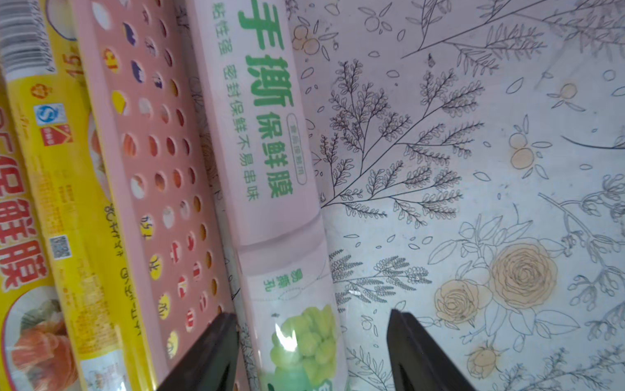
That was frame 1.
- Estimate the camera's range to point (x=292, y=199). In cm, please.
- 12.8cm
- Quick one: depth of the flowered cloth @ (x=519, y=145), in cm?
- 16.0cm
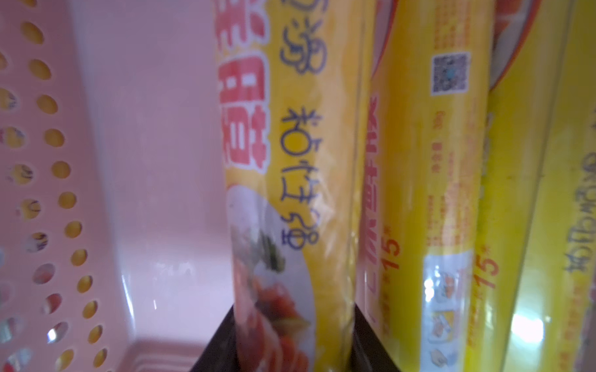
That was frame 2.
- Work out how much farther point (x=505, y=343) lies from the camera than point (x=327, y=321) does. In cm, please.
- 2.9cm
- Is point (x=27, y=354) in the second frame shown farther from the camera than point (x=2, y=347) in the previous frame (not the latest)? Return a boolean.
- false
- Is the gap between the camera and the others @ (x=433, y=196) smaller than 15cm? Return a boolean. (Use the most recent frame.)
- true
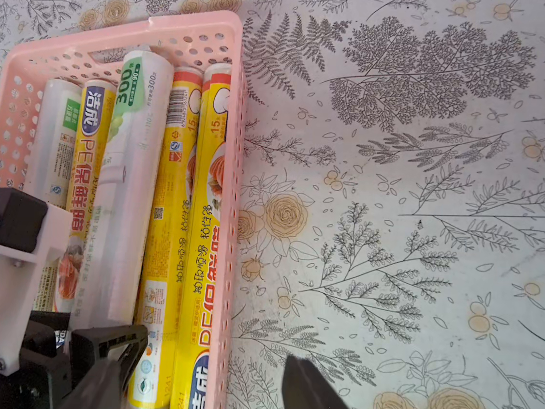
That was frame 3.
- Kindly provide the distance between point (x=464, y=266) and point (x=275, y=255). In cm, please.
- 14.2cm
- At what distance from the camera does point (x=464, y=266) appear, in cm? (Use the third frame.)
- 29.2cm
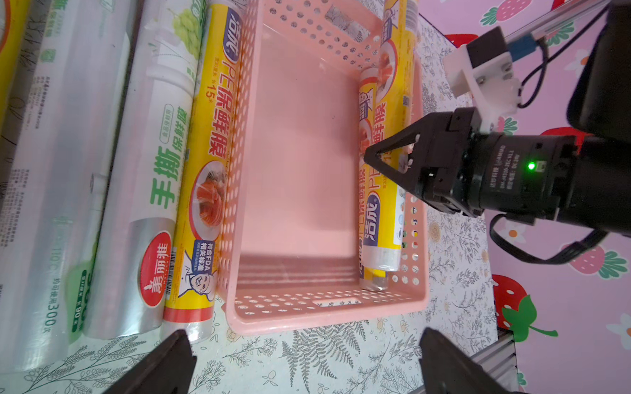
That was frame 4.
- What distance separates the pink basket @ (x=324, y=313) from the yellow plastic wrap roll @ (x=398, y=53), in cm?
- 27.7cm
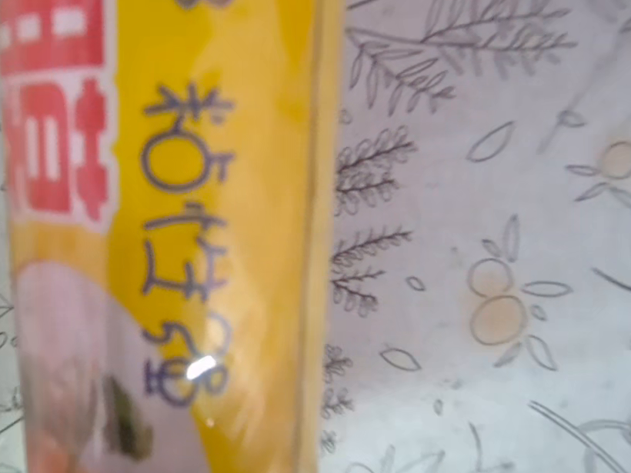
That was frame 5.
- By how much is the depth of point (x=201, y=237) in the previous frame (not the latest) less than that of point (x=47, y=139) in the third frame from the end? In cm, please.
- 10.3cm
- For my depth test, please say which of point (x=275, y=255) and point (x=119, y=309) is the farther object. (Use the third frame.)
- point (x=275, y=255)
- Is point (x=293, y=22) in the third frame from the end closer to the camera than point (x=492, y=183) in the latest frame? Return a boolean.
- false
